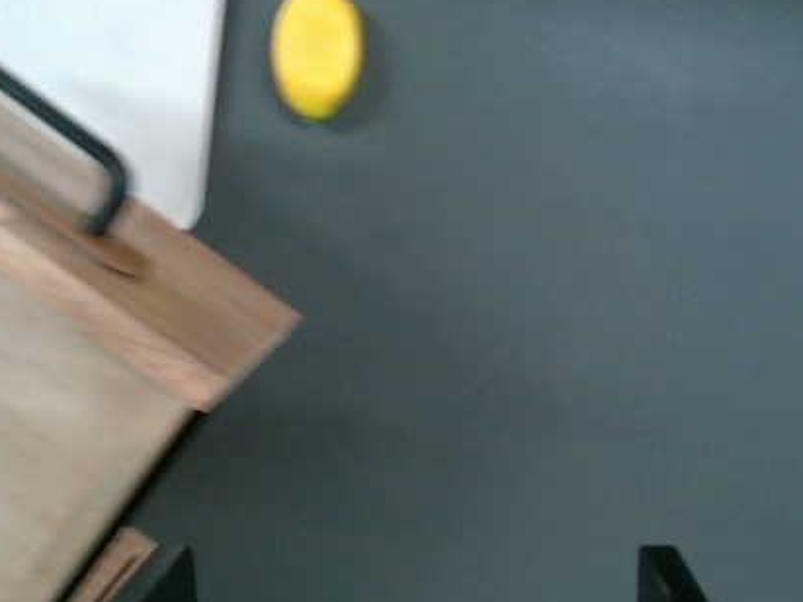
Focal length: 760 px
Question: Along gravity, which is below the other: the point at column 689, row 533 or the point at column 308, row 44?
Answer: the point at column 689, row 533

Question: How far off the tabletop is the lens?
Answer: 55.2 cm

